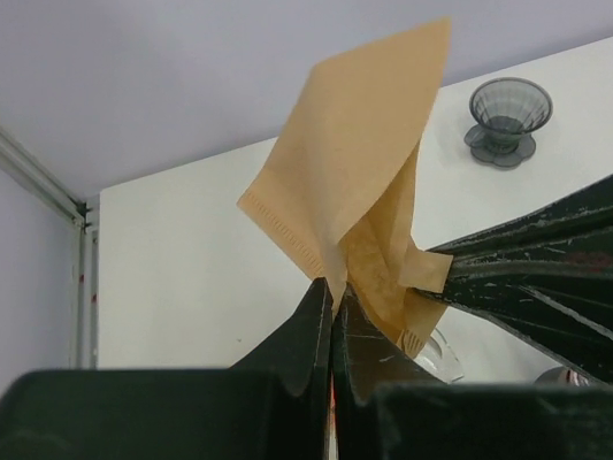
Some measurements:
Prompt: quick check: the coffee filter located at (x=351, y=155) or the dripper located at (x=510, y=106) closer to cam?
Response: the coffee filter

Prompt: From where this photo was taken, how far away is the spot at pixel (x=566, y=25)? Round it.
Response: 0.70 meters

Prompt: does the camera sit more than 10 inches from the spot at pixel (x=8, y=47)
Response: yes

